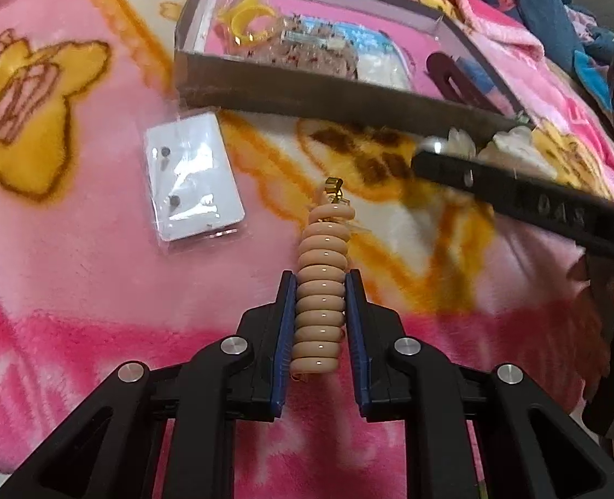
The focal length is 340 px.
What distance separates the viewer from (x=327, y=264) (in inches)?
4.76

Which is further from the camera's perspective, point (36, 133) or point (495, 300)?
point (495, 300)

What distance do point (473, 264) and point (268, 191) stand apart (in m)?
0.13

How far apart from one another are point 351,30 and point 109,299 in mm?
318

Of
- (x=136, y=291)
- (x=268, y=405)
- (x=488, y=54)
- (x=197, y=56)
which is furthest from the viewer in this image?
(x=488, y=54)

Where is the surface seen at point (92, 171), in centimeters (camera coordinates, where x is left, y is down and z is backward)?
(11.1, -3.6, -14.5)

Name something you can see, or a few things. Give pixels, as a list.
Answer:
- pink blanket (18,236)

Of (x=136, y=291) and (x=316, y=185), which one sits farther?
(x=316, y=185)

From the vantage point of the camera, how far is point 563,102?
38.3cm

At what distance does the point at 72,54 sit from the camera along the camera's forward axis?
0.18m

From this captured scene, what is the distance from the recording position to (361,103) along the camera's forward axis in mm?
200

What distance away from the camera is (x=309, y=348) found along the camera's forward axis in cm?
10.8

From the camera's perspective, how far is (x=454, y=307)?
17.0 centimetres

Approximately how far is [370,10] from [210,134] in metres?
0.32

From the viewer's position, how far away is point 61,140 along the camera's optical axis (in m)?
0.14

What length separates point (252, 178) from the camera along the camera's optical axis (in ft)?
0.56

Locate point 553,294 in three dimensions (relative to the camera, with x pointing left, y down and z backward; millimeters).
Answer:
(-175, 39, -194)

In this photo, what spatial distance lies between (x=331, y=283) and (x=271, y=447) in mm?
72
